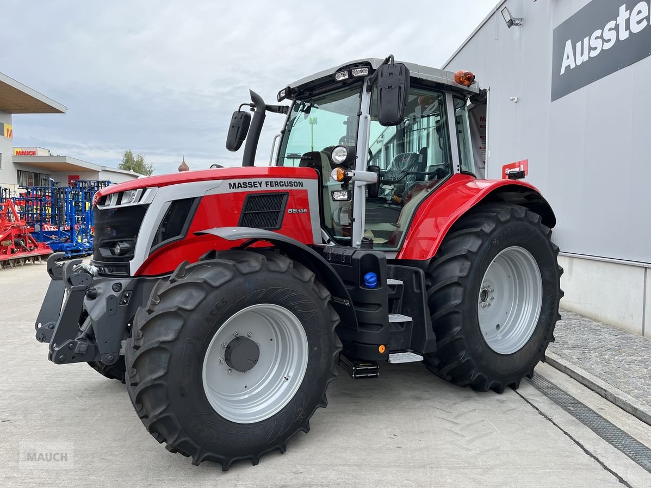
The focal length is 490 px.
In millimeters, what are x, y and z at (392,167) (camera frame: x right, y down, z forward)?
(530, -606, 3906)

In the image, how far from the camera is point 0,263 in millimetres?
12693

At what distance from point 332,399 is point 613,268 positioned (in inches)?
157

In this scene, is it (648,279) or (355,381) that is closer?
(355,381)

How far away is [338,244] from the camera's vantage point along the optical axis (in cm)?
378

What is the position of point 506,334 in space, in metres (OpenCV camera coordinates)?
(1.53, 0.77, 4.17)

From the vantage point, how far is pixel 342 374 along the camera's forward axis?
4441 mm

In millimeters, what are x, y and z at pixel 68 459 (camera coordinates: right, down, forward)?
(-1496, 1256, 2874)

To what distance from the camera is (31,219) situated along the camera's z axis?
1618 cm

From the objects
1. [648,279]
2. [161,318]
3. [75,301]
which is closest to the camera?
[161,318]

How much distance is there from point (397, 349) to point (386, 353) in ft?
0.72

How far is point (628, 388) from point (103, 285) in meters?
3.95

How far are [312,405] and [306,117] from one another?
7.61 feet

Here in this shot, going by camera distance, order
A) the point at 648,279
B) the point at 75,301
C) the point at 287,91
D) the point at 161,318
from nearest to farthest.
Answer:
the point at 161,318 → the point at 75,301 → the point at 287,91 → the point at 648,279

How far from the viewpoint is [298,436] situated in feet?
10.4

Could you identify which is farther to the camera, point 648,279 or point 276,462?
point 648,279

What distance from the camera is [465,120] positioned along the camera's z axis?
14.5ft

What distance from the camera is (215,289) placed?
8.79ft

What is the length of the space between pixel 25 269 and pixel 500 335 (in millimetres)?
12339

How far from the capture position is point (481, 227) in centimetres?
374

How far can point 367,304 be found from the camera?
11.0ft

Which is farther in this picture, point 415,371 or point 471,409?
point 415,371

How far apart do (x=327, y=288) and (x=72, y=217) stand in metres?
14.8
